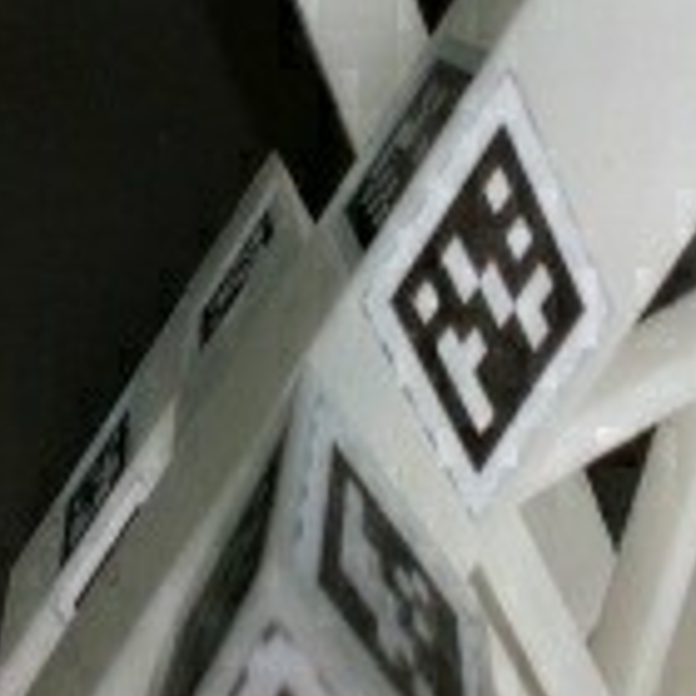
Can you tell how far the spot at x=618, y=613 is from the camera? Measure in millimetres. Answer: The spot at x=618, y=613 lies at roughly 135 millimeters from the camera.
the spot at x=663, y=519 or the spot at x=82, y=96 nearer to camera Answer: Looking at the spot at x=663, y=519 and the spot at x=82, y=96, what sits nearer the lens is the spot at x=663, y=519.
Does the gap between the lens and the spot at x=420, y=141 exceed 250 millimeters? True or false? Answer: false
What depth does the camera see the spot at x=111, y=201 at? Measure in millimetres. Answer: The spot at x=111, y=201 has a depth from the camera of 196 millimeters.
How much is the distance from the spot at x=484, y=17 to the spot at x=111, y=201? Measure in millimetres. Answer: The 3D distance between the spot at x=484, y=17 and the spot at x=111, y=201 comes to 115 millimeters.
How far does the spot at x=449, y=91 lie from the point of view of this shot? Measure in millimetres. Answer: Measured from the camera, the spot at x=449, y=91 is 108 millimeters away.
